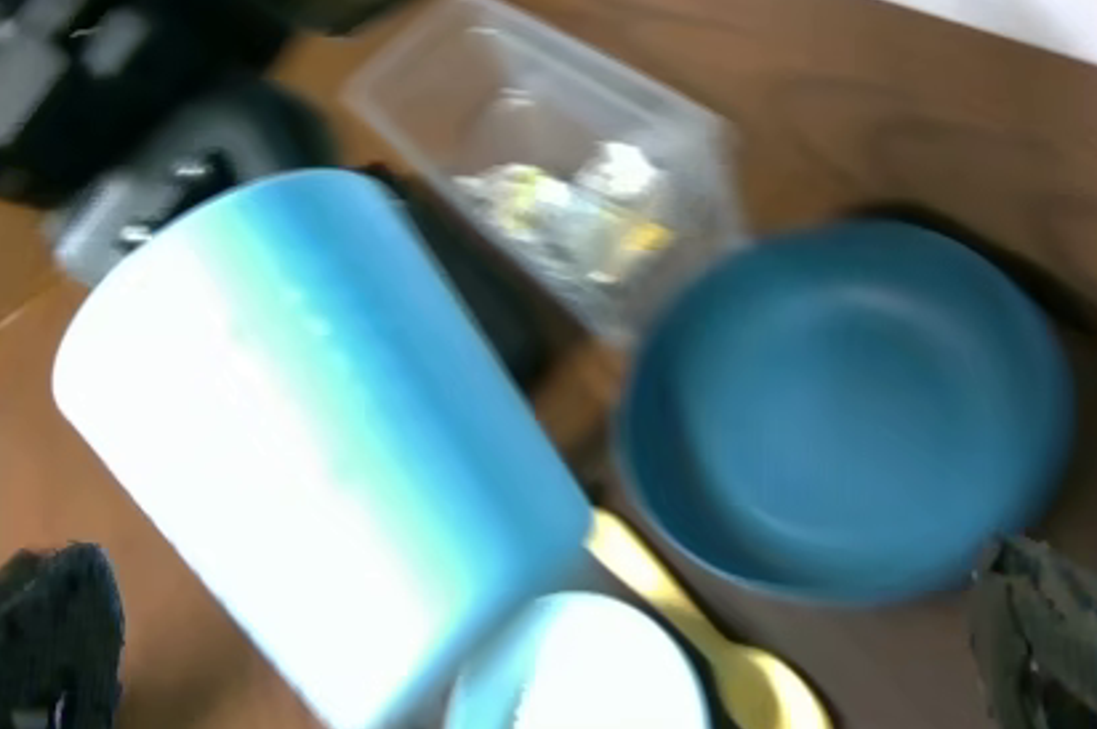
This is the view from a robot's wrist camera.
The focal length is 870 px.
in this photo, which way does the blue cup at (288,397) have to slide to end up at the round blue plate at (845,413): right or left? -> right
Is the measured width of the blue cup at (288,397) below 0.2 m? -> yes
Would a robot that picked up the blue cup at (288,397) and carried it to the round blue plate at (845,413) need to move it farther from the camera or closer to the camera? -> farther
